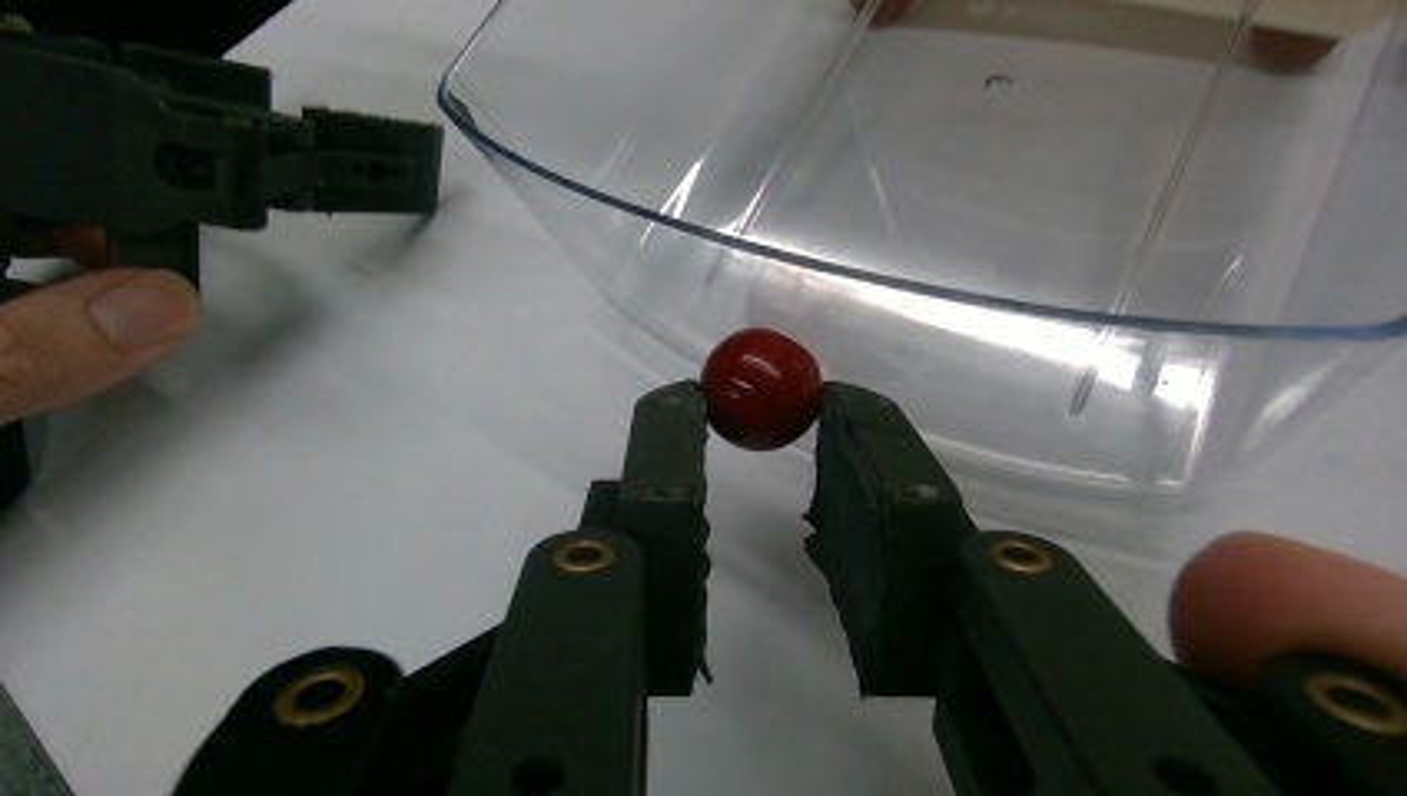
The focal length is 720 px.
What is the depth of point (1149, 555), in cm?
11.1
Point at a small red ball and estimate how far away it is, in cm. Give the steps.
Location: (758, 379)
Edges: (761, 330), (761, 449)
Apparent size = 449 − 330 = 119 px
Real size ≈ 1.6 cm
Distance = focal length × real size ÷ apparent size = 720 × 1.6 ÷ 119 = 9.7 cm
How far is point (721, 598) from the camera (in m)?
0.13
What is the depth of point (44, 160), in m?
0.13
